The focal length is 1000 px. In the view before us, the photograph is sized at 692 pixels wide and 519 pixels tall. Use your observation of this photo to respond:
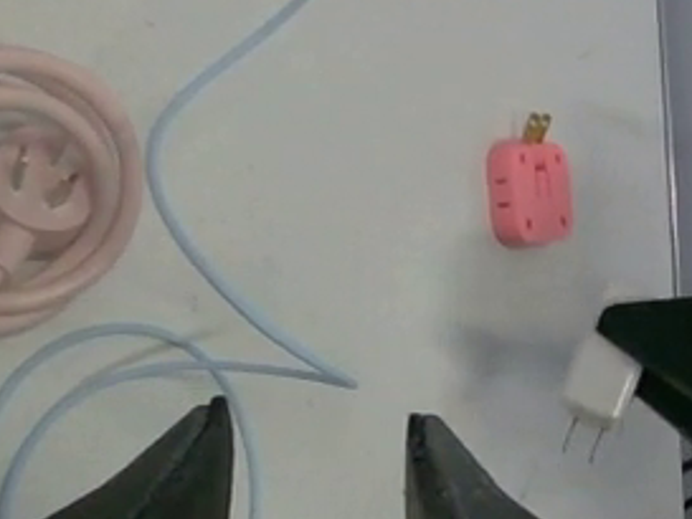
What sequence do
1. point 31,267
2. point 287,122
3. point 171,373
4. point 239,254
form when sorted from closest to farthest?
point 31,267, point 171,373, point 239,254, point 287,122

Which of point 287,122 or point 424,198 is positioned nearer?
point 287,122

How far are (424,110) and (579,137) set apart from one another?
0.166 meters

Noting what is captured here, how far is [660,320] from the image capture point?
40.5cm

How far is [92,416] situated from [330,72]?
19.2 cm

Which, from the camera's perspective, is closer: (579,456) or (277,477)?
(277,477)

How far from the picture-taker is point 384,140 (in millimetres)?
471

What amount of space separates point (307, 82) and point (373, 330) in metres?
0.115

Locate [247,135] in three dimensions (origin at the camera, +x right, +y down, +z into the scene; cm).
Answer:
(-3.9, -4.9, 40.1)

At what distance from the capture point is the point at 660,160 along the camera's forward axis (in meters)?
0.723

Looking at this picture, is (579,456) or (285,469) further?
(579,456)

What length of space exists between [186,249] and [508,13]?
0.281m

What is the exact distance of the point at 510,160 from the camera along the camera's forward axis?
20.88 inches

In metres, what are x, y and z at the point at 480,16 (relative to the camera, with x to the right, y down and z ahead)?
(0.073, -0.132, 0.546)

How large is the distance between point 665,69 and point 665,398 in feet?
1.255

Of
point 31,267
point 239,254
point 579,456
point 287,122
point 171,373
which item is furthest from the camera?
point 579,456

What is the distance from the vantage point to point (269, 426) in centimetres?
39.9

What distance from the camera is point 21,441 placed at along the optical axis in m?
0.313

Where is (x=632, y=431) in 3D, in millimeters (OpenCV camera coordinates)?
(192, 116, 657)

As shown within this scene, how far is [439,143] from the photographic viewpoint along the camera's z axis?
1.662ft

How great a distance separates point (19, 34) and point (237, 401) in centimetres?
15.5

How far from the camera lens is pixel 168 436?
0.127 meters

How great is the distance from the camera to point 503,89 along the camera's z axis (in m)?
0.557
